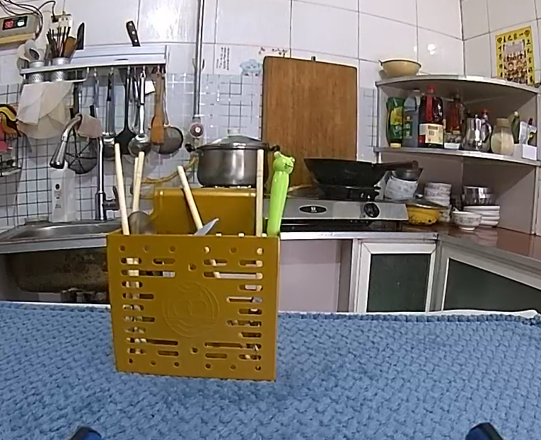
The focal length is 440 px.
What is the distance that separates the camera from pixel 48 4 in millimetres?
1515

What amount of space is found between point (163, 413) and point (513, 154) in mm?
1736

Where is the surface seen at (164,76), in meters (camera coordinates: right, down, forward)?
(-0.428, -0.597, 1.684)

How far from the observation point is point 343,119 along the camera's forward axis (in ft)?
6.206

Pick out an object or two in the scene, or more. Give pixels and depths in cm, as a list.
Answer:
- black wok [345, 170]: 151.7 cm
- metal spoon [140, 221]: 41.5 cm

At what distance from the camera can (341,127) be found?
1892mm

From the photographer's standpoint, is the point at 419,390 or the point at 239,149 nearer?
the point at 419,390

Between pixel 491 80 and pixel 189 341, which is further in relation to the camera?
pixel 491 80

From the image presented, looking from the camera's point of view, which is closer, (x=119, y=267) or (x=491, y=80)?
(x=119, y=267)

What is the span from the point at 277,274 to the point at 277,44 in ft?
5.461

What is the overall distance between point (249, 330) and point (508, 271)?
1000 mm

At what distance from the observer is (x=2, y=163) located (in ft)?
4.644

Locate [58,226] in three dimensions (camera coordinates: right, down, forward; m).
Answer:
(-0.771, -0.004, 1.459)

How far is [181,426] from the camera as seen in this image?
286mm

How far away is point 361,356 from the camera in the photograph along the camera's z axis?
1.373 feet

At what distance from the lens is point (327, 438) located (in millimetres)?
277

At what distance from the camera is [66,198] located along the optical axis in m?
1.579

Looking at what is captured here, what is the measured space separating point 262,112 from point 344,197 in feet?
1.868
